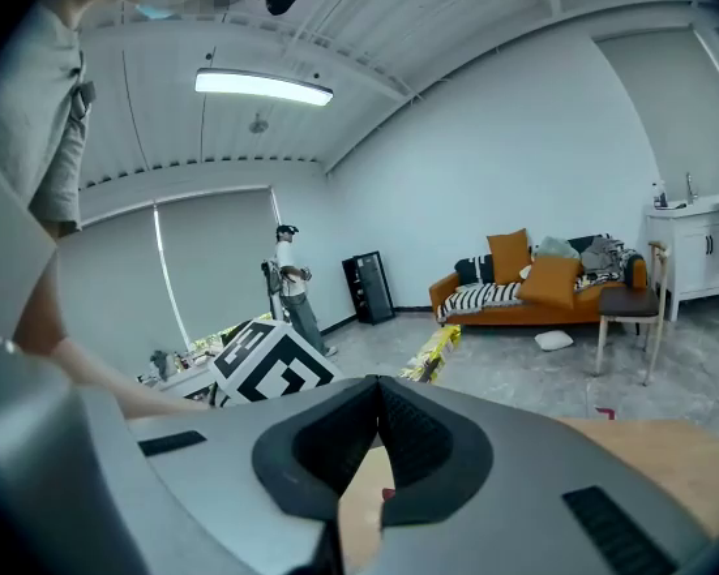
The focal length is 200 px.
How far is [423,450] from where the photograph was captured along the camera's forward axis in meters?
0.068

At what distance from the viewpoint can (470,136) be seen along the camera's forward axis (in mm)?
1511

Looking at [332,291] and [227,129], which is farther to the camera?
[332,291]

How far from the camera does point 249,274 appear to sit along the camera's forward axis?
105.27 inches

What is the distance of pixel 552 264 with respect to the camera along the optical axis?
107.3 centimetres

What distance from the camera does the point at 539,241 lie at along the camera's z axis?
1.373 meters

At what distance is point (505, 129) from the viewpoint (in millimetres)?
1242

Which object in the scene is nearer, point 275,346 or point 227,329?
point 275,346

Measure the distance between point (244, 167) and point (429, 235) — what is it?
2.830m

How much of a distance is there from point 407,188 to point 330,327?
2.379 m

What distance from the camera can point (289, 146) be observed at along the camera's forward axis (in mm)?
2458

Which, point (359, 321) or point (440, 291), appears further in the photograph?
point (359, 321)

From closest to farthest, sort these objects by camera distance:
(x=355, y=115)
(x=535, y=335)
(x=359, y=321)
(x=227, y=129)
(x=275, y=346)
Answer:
(x=275, y=346), (x=535, y=335), (x=227, y=129), (x=355, y=115), (x=359, y=321)

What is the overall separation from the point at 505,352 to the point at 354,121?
324.6 cm

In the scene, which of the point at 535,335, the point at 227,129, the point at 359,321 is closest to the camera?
the point at 535,335

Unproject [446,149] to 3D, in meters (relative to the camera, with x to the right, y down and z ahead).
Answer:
(0.934, -1.526, 1.745)

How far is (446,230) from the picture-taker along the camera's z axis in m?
2.066

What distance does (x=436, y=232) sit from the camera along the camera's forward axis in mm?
2175

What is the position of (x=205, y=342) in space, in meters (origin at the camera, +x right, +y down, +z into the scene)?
(-2.053, 0.730, 2.244)

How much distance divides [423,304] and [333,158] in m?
2.784

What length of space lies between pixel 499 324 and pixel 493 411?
1.655 m

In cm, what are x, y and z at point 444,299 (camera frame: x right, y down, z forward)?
(81.0, 11.7, 177.1)

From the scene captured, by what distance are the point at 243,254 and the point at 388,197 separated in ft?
7.238
